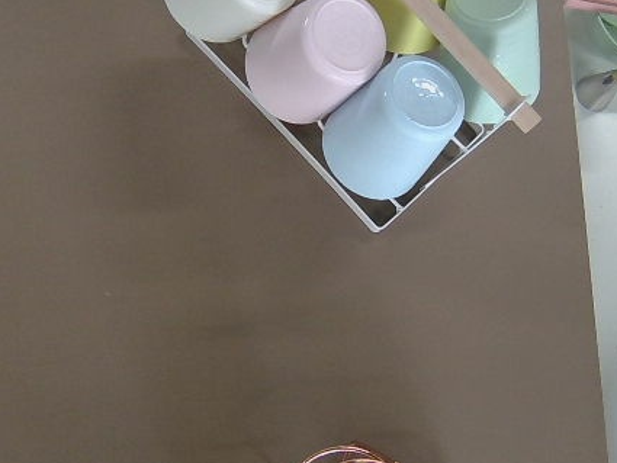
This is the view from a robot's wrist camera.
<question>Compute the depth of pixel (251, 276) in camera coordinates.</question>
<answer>I'd estimate 20.8 inches.</answer>
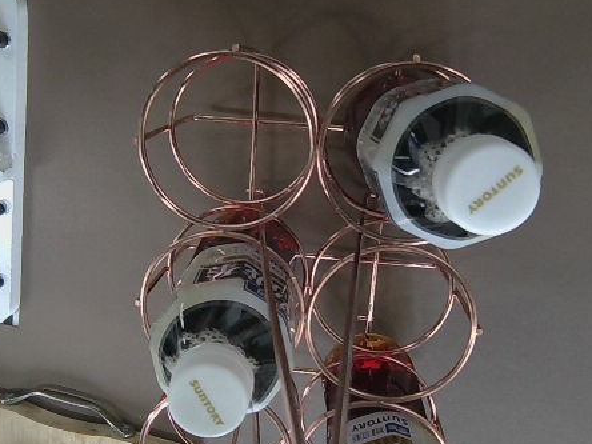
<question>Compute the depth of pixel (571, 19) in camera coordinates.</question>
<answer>I'd estimate 14.5 inches.</answer>
